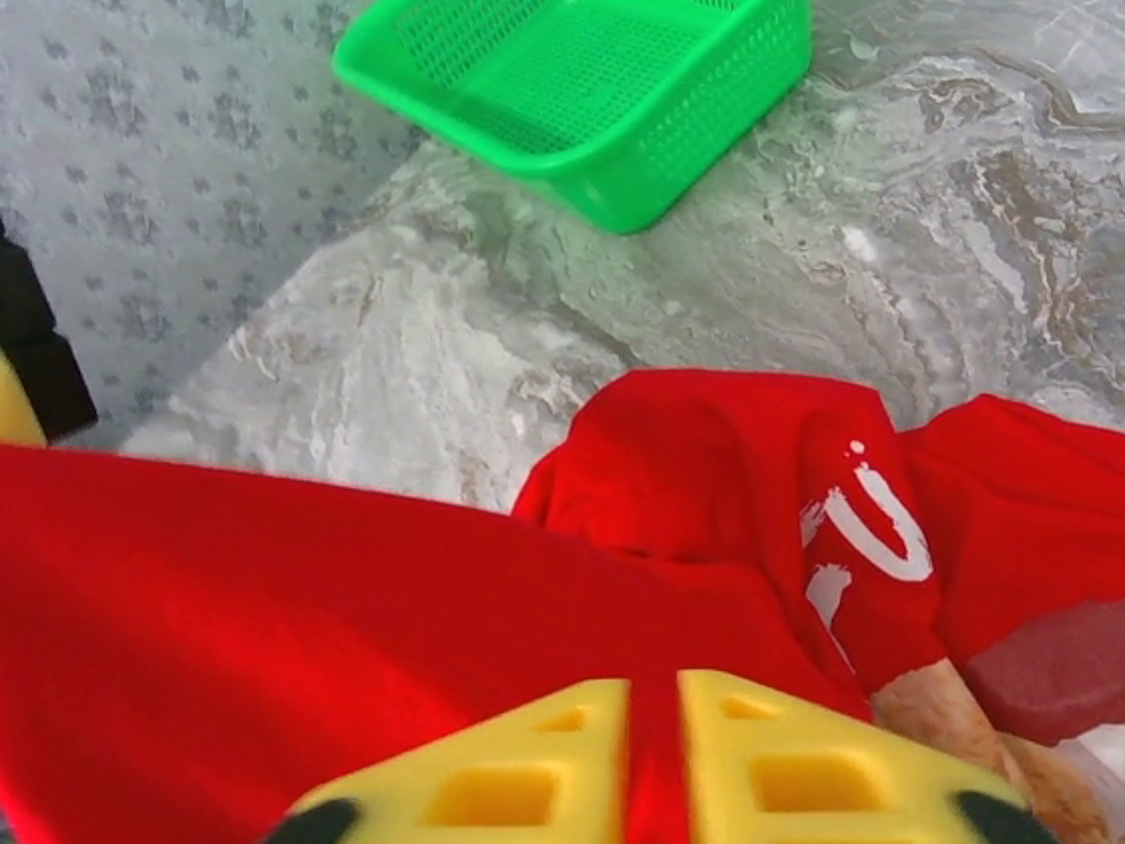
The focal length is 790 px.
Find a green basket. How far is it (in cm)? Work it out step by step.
Location: (599, 63)
Edges: (346, 82), (796, 82)
Apparent size = 796 − 346 = 450 px
Physical size ≈ 33.8 cm
Depth = focal length × physical size ÷ apparent size = 790 × 33.8 ÷ 450 = 59.3 cm
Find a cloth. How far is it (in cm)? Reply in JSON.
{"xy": [993, 579], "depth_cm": 29.4}
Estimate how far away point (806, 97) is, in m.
0.529
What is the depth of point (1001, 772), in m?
0.260
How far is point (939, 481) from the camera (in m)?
0.321
